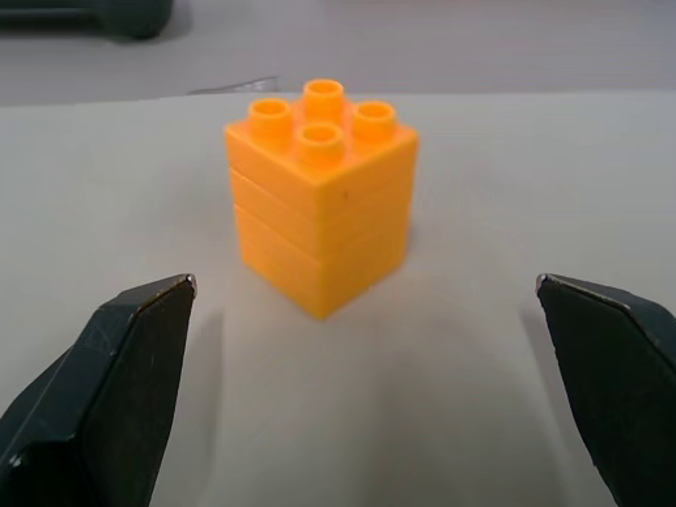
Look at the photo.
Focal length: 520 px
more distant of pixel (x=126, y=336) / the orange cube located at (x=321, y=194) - the orange cube located at (x=321, y=194)
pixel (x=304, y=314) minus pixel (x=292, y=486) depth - 3.2 cm
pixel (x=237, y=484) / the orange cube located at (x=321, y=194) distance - 5.6 cm
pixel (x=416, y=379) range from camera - 10.6 cm
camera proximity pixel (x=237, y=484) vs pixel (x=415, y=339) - pixel (x=237, y=484)
